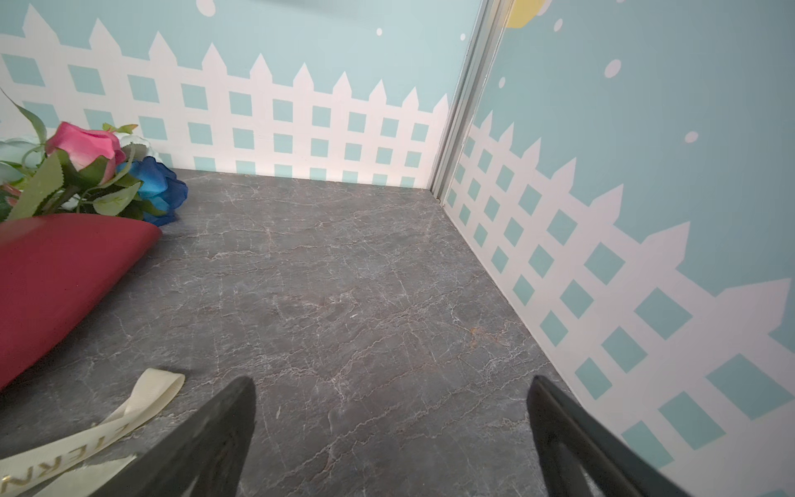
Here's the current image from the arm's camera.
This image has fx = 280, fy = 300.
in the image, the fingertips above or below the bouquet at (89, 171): Below.
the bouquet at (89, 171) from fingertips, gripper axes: Left: 0.277 m; up: 0.022 m; forward: 0.199 m.
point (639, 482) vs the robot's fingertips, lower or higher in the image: Lower.
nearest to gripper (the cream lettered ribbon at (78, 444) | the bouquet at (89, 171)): The cream lettered ribbon.
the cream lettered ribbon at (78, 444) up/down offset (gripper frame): Down: 0.083 m.
